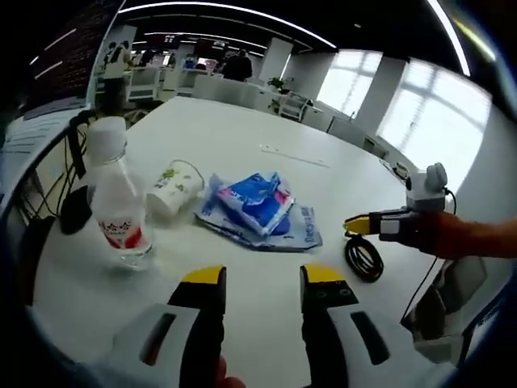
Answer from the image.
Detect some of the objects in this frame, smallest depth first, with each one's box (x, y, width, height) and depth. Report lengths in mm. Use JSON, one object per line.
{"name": "white paper cup", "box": [147, 160, 57, 58], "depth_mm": 225}
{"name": "blue plastic packet", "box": [216, 173, 79, 63], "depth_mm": 275}
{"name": "blue plastic packet", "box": [195, 175, 127, 77], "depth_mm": 292}
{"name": "black coiled cable", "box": [344, 232, 41, 51], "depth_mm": 297}
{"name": "office chair", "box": [126, 67, 34, 35], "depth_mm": 1677}
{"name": "office chair", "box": [176, 69, 33, 28], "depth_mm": 1739}
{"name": "office chair", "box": [279, 91, 31, 31], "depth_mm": 3081}
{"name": "green potted plant", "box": [267, 99, 13, 15], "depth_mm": 3115}
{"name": "green potted plant", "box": [267, 77, 18, 14], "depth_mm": 3129}

